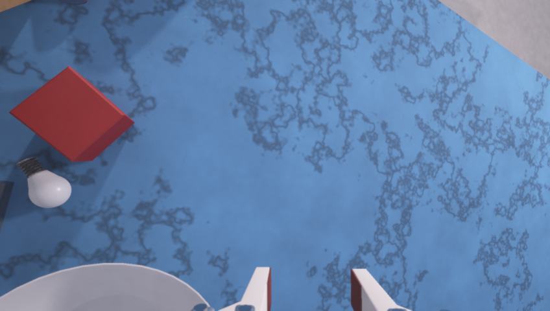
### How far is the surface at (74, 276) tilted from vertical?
42°

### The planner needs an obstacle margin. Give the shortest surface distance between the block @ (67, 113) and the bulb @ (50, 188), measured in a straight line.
1.9 cm

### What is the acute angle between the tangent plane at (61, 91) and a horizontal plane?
0°

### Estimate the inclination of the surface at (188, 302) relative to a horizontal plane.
46°

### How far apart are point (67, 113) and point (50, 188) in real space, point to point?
5.6 cm

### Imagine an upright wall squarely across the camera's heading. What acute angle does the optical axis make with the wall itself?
20°

